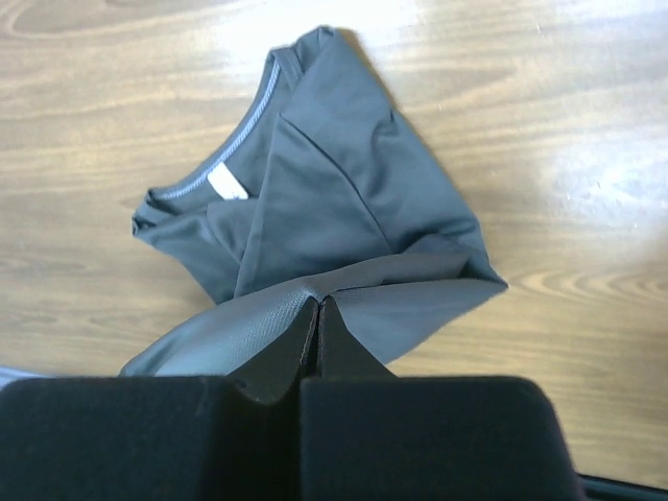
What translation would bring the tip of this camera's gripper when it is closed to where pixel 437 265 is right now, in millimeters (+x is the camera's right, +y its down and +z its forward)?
(71, -11, 115)

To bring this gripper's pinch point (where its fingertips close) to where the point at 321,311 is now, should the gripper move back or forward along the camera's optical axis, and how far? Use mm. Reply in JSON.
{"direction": "back", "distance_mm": 20}

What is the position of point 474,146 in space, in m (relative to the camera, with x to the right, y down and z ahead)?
(0.085, -0.065, 0.251)

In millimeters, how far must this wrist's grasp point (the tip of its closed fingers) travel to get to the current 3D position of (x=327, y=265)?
166

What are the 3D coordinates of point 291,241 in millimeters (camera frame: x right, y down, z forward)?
(-35, -9, 317)

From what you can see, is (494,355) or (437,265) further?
(494,355)

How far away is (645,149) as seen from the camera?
0.224 metres

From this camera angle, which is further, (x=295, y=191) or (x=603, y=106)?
(x=295, y=191)

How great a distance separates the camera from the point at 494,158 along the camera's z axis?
25.1 cm

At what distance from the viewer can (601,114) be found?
22.3cm

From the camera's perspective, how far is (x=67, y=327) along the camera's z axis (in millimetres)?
481

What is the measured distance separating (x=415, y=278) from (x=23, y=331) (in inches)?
20.67

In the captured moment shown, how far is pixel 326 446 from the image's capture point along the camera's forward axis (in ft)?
0.100

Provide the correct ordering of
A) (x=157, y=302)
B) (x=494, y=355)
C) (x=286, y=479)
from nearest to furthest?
(x=286, y=479), (x=494, y=355), (x=157, y=302)

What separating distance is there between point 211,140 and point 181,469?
30.4 centimetres

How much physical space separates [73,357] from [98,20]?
40.3 cm

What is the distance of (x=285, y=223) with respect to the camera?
31.1 centimetres

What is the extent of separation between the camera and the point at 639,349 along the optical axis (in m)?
0.278

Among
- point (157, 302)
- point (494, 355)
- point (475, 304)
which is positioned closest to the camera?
point (475, 304)

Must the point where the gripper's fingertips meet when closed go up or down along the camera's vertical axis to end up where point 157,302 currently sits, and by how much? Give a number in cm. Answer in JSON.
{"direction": "down", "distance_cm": 3.0}

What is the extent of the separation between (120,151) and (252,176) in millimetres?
122

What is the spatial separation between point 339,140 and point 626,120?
16.4 cm

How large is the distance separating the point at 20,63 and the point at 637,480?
0.603m

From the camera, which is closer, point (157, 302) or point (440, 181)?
point (440, 181)

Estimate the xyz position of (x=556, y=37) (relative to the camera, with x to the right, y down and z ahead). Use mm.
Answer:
(116, -114, 213)

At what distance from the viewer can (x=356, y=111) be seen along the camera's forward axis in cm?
25.9

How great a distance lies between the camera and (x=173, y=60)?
0.285 m
